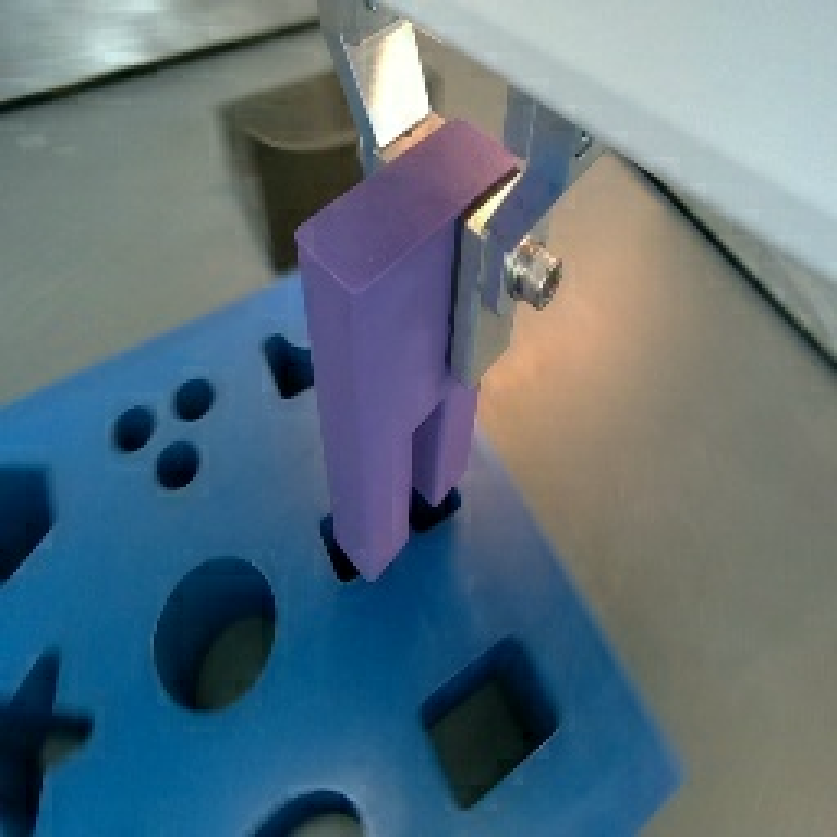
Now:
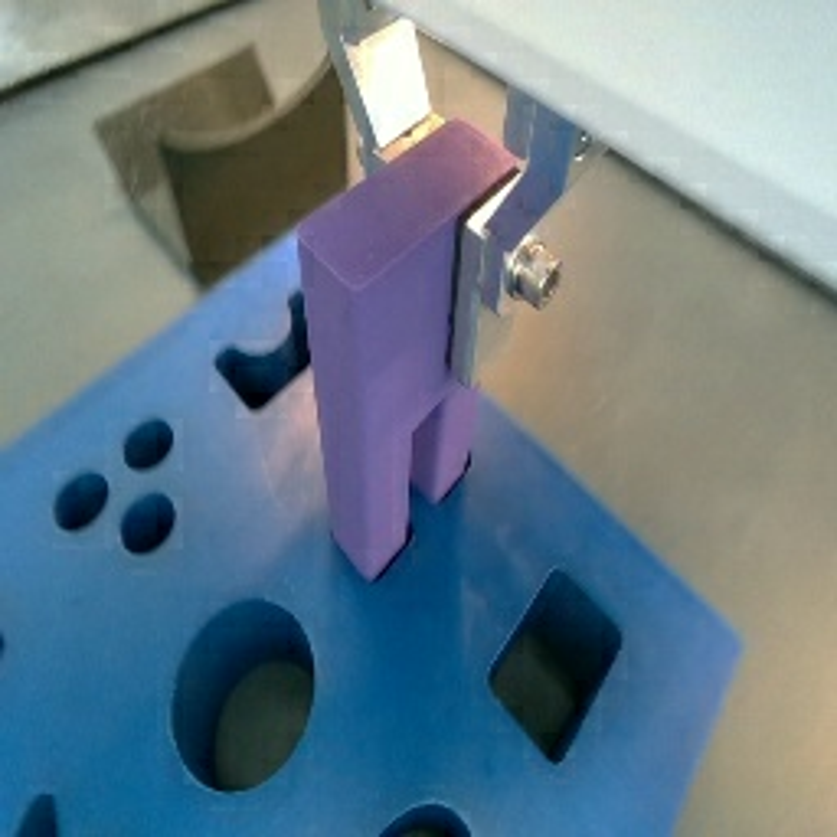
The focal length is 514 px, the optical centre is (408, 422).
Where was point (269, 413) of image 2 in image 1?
[294, 404]
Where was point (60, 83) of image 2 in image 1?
[209, 60]
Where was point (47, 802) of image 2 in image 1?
[55, 654]
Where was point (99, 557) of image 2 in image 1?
[135, 480]
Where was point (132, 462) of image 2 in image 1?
[179, 410]
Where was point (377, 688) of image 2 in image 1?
[323, 675]
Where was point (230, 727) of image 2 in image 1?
[215, 659]
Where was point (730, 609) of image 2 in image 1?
[707, 745]
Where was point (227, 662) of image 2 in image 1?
[219, 603]
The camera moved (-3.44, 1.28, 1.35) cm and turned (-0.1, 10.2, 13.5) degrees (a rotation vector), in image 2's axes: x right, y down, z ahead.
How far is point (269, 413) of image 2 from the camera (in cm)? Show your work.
In image 1: (294, 404)
Lens distortion: small
Without the rotation = (294, 404) rotated by (0.1, -10.2, -13.5) degrees = (193, 442)
Disparity in x = 193 - 269 = -76 px
Pixels from centre = 193 - 408 = -215 px
Depth = (focal length × move right - pixels from centre × move ahead) / disparity = (514 × (-3.44) - (-215) × 1.35) / (-76) = (-1768.16 - (-290.25)) / (-76) = -1477.91 / (-76) = 19.4 cm
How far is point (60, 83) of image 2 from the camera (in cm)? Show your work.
In image 1: (209, 60)
Lens distortion: small, but non-square pixels can throw off triangulation
Depth ≈ 39.8 cm
